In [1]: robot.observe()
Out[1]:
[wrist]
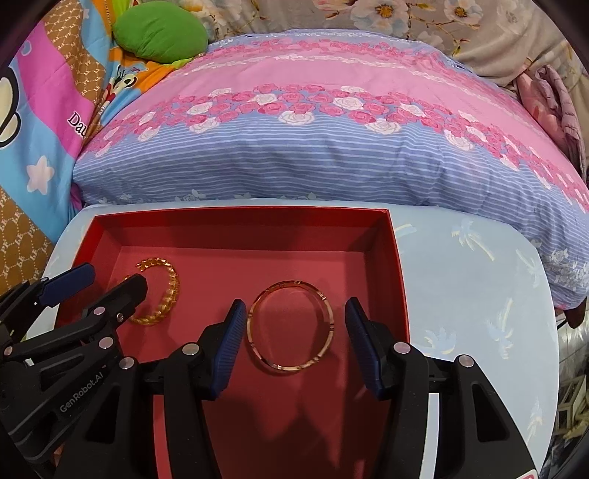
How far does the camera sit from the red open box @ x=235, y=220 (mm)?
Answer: about 146 millimetres
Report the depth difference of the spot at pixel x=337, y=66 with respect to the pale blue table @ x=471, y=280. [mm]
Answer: about 195 millimetres
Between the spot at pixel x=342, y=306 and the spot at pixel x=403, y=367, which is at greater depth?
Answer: the spot at pixel x=342, y=306
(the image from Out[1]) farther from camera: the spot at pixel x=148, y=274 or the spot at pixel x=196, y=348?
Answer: the spot at pixel x=148, y=274
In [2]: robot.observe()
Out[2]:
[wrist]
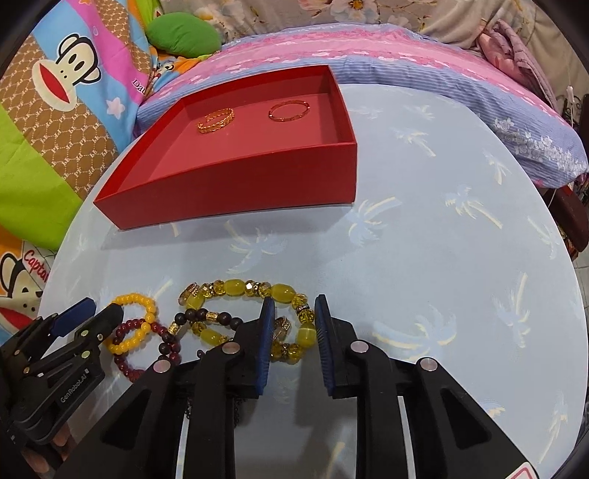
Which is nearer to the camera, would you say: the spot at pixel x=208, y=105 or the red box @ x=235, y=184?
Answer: the red box @ x=235, y=184
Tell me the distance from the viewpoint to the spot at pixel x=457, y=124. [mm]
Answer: about 212 millimetres
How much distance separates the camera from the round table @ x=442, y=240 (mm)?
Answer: about 133 millimetres
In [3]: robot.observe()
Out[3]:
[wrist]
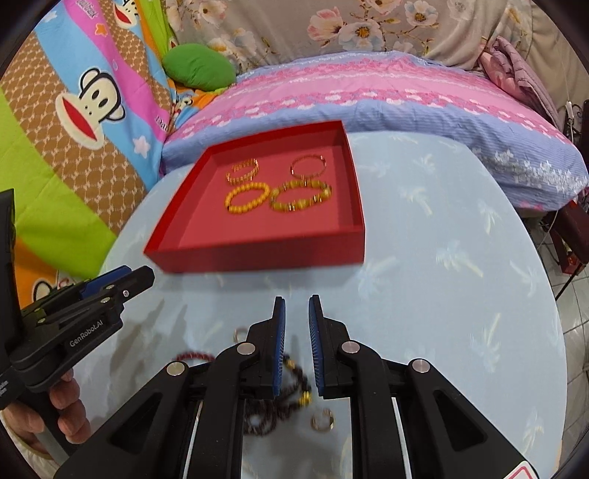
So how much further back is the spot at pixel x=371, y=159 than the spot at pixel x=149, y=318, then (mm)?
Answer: about 88 millimetres
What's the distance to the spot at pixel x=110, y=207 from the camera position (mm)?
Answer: about 355 millimetres
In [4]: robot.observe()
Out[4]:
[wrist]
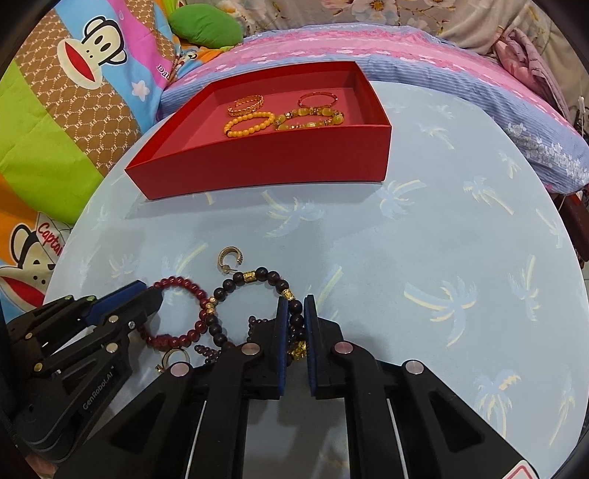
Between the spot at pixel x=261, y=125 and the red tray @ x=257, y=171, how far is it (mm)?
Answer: about 110 millimetres
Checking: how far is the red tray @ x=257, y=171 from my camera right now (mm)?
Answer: about 175 millimetres
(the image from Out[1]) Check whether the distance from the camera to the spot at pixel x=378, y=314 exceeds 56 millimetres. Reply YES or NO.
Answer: YES
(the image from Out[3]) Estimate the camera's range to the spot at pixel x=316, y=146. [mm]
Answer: about 365 millimetres
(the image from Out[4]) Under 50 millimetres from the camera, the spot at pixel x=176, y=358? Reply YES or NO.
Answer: NO
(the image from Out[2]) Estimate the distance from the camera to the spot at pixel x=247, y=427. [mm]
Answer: about 92 millimetres
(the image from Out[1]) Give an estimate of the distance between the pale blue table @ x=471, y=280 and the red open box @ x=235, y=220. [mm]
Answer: about 190 millimetres
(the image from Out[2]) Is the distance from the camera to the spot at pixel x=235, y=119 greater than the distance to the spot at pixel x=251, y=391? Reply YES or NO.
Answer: YES
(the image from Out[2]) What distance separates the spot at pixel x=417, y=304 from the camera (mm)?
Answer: about 115 millimetres
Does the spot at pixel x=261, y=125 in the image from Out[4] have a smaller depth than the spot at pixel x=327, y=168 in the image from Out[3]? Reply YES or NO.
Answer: YES
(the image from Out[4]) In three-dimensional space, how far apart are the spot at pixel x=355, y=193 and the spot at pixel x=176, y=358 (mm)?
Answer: about 174 millimetres
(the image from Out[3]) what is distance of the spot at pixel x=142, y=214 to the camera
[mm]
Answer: about 385 millimetres
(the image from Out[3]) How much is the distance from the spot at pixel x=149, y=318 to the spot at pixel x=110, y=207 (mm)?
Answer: about 288 millimetres
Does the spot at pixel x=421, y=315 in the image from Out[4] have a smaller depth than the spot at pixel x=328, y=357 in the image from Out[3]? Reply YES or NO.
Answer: NO
